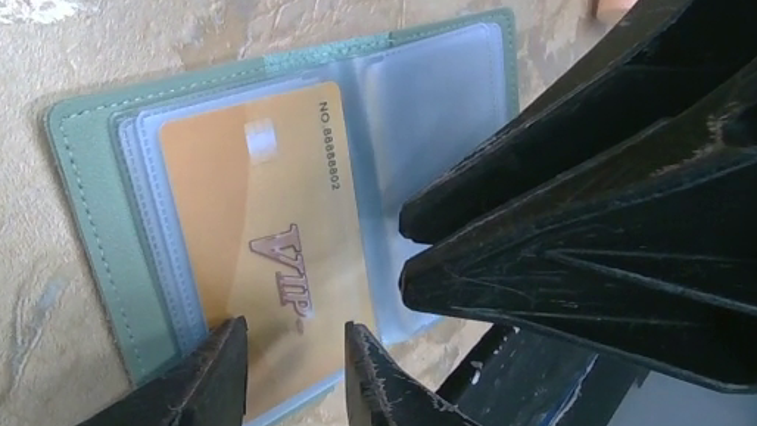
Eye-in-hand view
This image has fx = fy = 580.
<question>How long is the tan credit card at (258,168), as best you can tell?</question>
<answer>3.3 inches</answer>
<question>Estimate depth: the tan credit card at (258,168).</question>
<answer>6.0 inches</answer>
